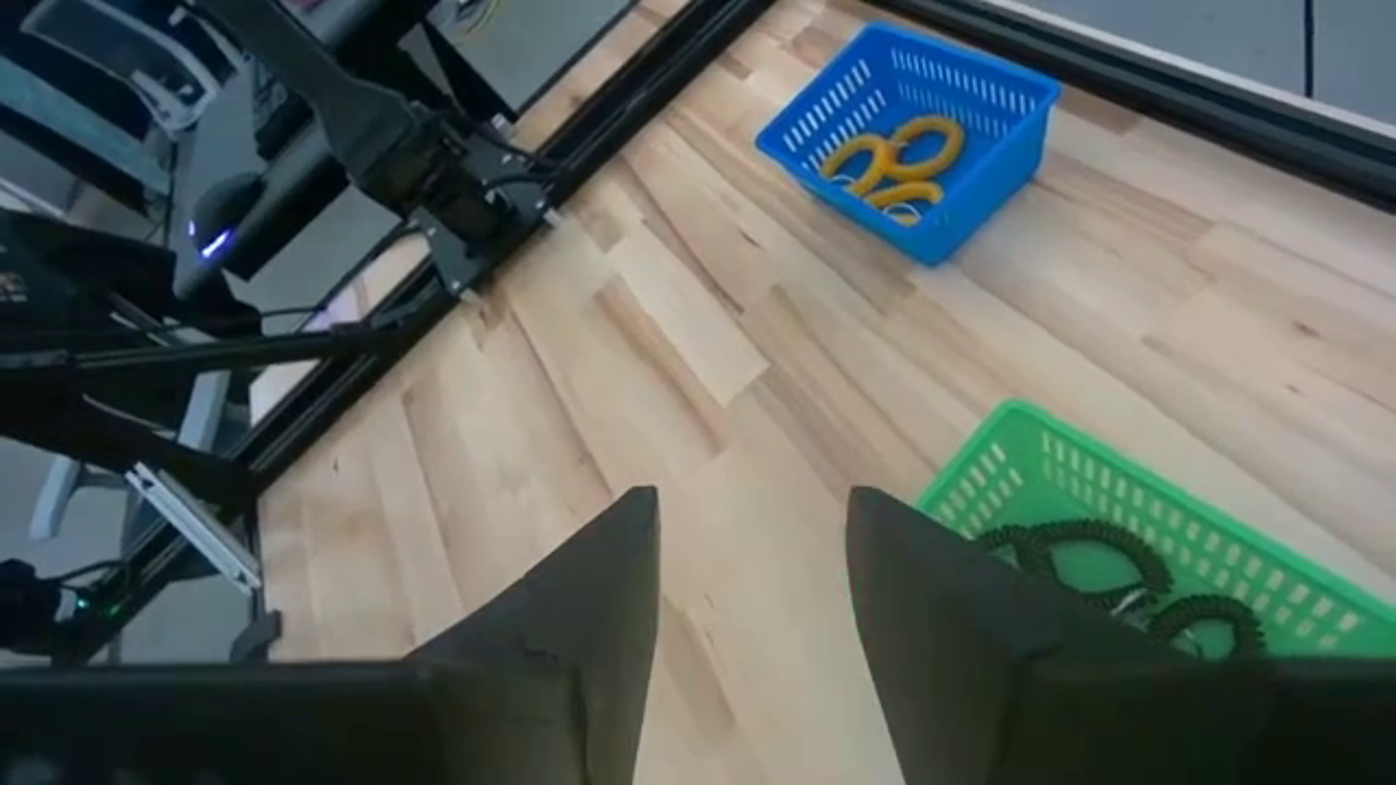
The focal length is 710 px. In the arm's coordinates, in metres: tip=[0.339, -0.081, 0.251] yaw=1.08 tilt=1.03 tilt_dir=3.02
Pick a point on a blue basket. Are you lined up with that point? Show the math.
Blue basket: pixel (993, 99)
Where the gripper would land if lowered straight down: (1033, 727)
Error right in the picture ~ 0.064 m (measured parallel to the ground, though from here the point appears left of the landing spot)
Error up in the picture ~ 0.329 m
Picture right, in the arm's axes = (cos(yaw), sin(yaw)) = (cos(1.08), sin(1.08)) = (0.471, 0.882)
Picture up, in the arm's axes = (-sin(yaw), cos(yaw)) = (-0.882, 0.471)
Move = error right * picture right + error up * picture up = 0.064 * (0.471, 0.882) + 0.329 * (-0.882, 0.471) = (-0.260, 0.211) m
New position = tip + move = (0.339, -0.081) + (-0.260, 0.211) = (0.079, 0.130) m
Length of the move = sqrt((-0.260)**2 + 0.211**2) = 0.335 m
Lined up (within 0.02 m)? 0.335 >= 0.02, so no
